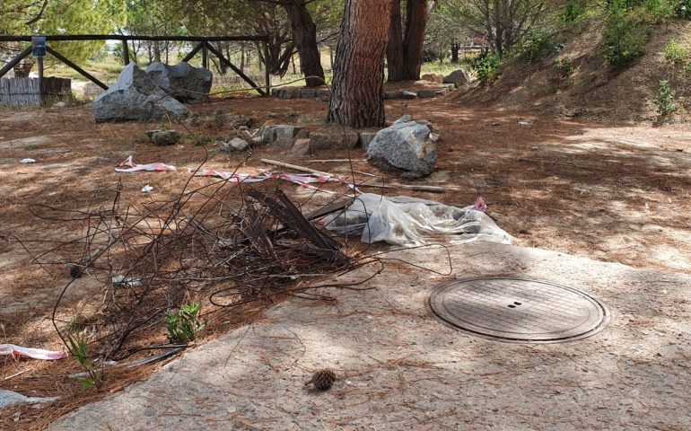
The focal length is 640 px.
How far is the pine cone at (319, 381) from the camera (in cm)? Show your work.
Endpoints: (306, 381), (335, 381)
Physical size ~ 12.1 cm
Size in pixels = 335 - 306 = 29 px
Depth = focal length * physical size / size in pixels = 640 * 12.1 / 29 = 267.0 cm
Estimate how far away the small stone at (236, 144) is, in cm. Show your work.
Endpoints: (224, 145), (249, 145)
Physical size ~ 34.4 cm
Size in pixels = 249 - 224 = 25 px
Depth = focal length * physical size / size in pixels = 640 * 34.4 / 25 = 880.6 cm
